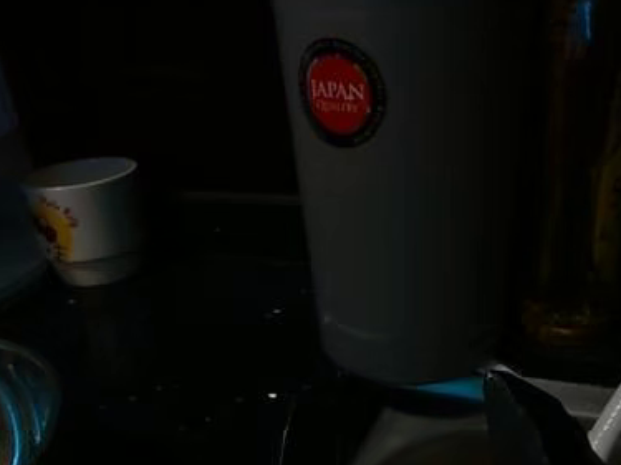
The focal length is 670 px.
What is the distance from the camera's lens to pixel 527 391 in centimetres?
9.5

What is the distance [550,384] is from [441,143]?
169 millimetres

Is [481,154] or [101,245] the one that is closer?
[481,154]

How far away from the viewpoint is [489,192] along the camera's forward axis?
34.0 centimetres

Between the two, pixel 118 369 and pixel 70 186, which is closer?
pixel 118 369

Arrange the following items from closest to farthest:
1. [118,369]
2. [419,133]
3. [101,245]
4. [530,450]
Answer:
[530,450], [419,133], [118,369], [101,245]

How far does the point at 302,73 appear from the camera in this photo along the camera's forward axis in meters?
0.329

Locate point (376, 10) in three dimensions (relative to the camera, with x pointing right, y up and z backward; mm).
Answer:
(30, 97, -301)

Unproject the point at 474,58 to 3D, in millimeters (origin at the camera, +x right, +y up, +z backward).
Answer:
(75, 80, -308)

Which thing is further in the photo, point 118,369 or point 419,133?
point 118,369

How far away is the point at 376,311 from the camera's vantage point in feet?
1.217

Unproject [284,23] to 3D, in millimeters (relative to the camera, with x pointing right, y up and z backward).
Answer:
(-12, 101, -335)

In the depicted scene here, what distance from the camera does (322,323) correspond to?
1.351 feet

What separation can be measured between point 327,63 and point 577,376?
0.773 ft

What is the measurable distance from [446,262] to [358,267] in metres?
0.048

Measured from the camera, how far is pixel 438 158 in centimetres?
32.3

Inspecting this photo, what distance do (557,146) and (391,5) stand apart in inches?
4.99

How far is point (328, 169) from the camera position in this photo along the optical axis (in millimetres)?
344

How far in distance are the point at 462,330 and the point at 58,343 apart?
266 mm

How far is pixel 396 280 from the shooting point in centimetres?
35.7

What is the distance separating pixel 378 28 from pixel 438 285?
13.6 cm

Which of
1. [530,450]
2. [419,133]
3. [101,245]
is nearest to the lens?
[530,450]

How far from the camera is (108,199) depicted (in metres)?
0.528
